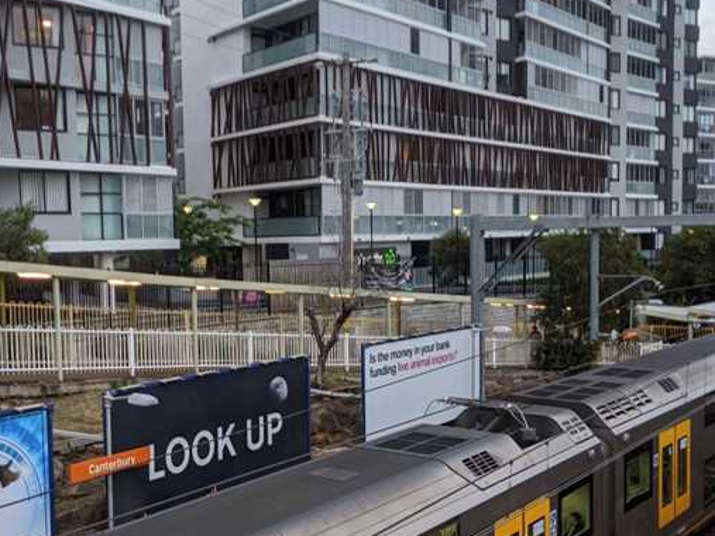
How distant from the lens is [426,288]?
162 ft

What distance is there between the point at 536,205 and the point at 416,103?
52.7 feet

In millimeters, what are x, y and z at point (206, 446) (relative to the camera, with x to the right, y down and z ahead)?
(-2244, 2650, 12500)

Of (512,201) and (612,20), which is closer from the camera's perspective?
(512,201)

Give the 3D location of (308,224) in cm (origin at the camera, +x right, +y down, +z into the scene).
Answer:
(-270, -232, 4626)

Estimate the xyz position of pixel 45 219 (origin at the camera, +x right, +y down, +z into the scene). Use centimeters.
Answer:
(-1183, -185, 3183)

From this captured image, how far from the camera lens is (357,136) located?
33.4 meters

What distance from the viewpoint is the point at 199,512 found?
7.32m

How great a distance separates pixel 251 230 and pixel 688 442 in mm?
37714

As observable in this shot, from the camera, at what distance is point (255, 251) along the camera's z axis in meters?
47.3

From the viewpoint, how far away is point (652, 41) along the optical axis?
7674 cm

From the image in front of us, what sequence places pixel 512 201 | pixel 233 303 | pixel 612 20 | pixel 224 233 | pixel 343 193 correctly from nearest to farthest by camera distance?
pixel 343 193, pixel 233 303, pixel 224 233, pixel 512 201, pixel 612 20

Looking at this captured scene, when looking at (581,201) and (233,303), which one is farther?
(581,201)

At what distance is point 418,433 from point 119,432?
3.97m

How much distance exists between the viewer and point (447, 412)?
1689 cm

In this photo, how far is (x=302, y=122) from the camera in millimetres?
45220

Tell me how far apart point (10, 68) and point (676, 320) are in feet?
95.6

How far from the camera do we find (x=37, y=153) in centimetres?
3168

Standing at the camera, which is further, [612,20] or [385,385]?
[612,20]

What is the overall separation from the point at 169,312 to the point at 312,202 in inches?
1048

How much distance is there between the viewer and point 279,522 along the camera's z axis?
6958 millimetres

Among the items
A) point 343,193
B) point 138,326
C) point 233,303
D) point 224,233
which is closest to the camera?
point 138,326

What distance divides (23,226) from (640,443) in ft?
58.1
